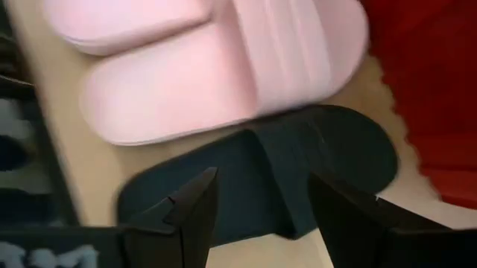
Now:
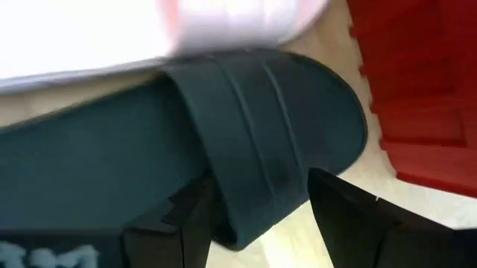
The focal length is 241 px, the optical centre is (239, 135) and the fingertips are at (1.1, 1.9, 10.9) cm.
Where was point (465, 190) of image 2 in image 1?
out of view
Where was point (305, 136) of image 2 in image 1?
[343, 164]
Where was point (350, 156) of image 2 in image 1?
[386, 180]
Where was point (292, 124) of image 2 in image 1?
[332, 158]
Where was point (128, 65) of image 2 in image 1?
[225, 124]
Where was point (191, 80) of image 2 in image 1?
[266, 131]
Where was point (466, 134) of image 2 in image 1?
out of view
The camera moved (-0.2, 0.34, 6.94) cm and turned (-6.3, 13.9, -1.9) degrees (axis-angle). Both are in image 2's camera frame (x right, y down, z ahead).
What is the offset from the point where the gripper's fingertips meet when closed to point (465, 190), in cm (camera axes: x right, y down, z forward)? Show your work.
Match in image 1: out of view, so can't triangulate
Depth ≈ 14.6 cm
Right of the camera ≈ 13.9 cm
Down from the camera ≈ 3.4 cm
From the fingertips = (right, down, depth) − fingertips = (13.9, 3.4, 14.6) − (1.1, 1.9, 10.9) = (12.8, 1.5, 3.7) cm
Would the fingertips close on that exact spot? no
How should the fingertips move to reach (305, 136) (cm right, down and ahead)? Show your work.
Match in image 1: (343, 164)
Lens distortion: small
Without the rotation = (343, 164) rotated by (6.3, -13.9, 1.9) degrees = (278, 138)
Parallax in x = 278 − 305 = -27 px
Pixels from centre = 278 − 239 = 39 px
Depth = (focal length × move right − pixels from centre × move ahead) ÷ parallax = (241 × (-0.2) − 39 × 6.94) ÷ (-27) = (-48.2 − 270.66) ÷ (-27) = -318.86 ÷ (-27) = 11.8 cm
Right of the camera = (x − centre x) × depth ÷ focal length = (305 − 239) × 11.8 ÷ 241 = 3.2 cm
Down from the camera = (y − centre y) × depth ÷ focal length = (136 − 135) × 11.8 ÷ 241 = 0.0 cm
From the fingertips = (right, down, depth) − fingertips = (3.2, 0.0, 11.8) − (1.1, 1.9, 10.9) = (2.1, -1.9, 0.9) cm
Would the fingertips close on that exact spot? maybe
